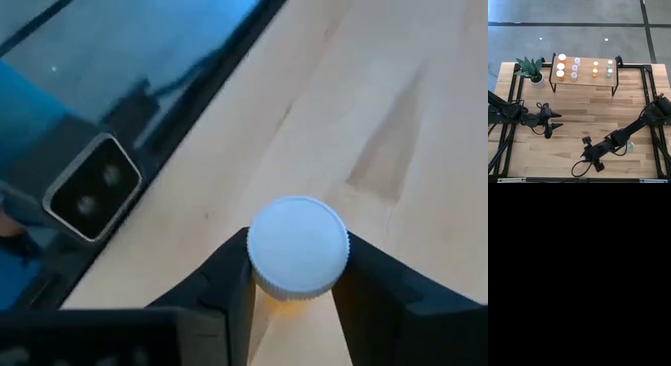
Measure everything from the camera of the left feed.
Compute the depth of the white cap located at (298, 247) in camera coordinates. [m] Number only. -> 0.085
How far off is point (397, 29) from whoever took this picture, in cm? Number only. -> 25.4
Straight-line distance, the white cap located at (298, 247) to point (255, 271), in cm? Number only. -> 1.3
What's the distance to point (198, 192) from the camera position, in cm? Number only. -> 19.1
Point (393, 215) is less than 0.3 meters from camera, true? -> yes
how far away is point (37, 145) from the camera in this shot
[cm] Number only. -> 14.8
